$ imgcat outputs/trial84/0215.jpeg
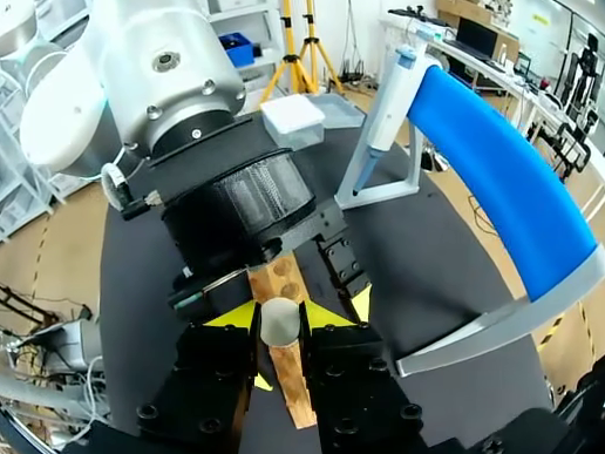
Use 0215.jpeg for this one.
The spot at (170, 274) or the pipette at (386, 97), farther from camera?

The spot at (170, 274)

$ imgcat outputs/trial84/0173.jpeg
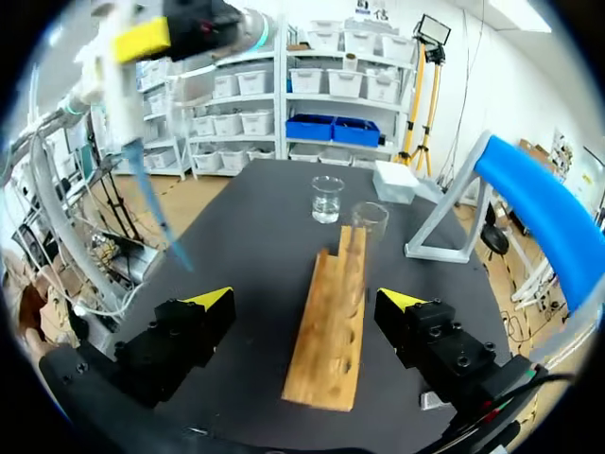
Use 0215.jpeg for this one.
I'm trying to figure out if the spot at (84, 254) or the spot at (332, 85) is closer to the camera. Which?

The spot at (84, 254)

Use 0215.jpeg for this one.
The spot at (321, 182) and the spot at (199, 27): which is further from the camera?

The spot at (321, 182)

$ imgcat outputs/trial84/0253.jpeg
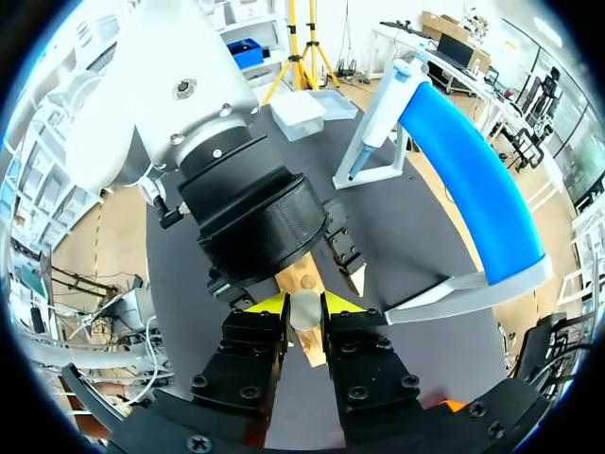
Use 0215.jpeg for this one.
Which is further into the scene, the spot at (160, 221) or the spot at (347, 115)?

The spot at (347, 115)

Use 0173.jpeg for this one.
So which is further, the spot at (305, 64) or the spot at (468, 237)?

The spot at (305, 64)

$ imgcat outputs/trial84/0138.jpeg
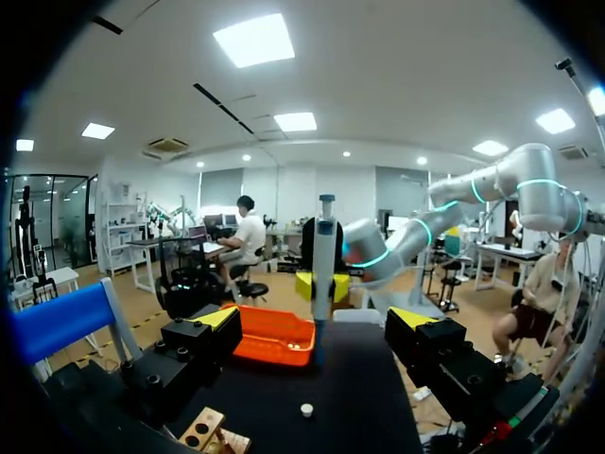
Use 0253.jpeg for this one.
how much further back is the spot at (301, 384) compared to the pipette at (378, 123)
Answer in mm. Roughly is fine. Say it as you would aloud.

Forty-five millimetres

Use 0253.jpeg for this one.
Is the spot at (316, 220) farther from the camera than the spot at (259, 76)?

Nope

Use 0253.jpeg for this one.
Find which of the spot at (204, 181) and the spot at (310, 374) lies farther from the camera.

The spot at (310, 374)

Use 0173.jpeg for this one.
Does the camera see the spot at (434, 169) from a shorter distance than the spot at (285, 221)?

Nope

